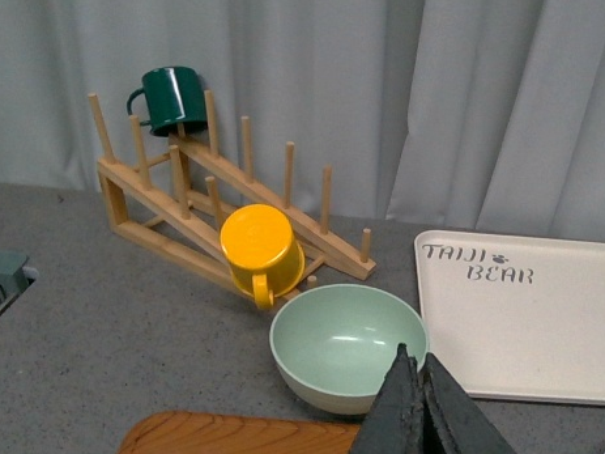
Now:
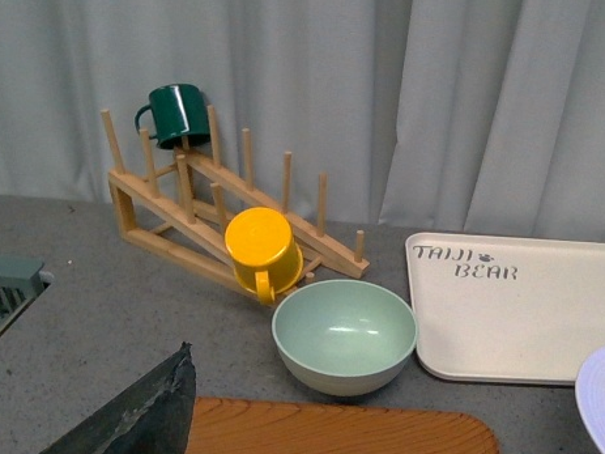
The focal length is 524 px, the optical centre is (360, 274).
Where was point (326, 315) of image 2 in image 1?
[328, 324]
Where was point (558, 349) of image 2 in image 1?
[578, 363]
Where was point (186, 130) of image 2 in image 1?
[181, 116]
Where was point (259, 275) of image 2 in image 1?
[256, 278]
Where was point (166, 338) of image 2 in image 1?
[156, 343]
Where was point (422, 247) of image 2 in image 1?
[432, 246]
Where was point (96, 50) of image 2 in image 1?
[85, 28]
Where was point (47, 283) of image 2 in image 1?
[32, 279]
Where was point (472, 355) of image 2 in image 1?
[485, 368]
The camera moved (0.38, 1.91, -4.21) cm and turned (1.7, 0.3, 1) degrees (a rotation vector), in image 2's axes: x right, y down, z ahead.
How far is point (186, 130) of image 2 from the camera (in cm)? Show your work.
Same point in image 1: (181, 116)
Lens distortion: small
With the camera's turn undone = (181, 116) rotated by (-1.7, -0.3, -1) degrees = (177, 136)
Parallax in x = 177 - 186 = -9 px, too small to triangulate
Depth by eye: about 67.0 cm
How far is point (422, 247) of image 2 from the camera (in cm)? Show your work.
Same point in image 1: (432, 246)
Lens distortion: small
With the camera's turn undone = (432, 246) rotated by (-1.7, -0.3, -1) degrees = (429, 260)
Parallax in y = 260 - 247 = 13 px
Pixels from centre = 260 - 274 = -14 px
Depth = (focal length * move down - pixels from centre * move ahead) / parallax = (524 * 1.91 - (-14) * (-4.21)) / 13 = (1000.84 - 58.94) / 13 = 941.9 / 13 = 72.5 cm
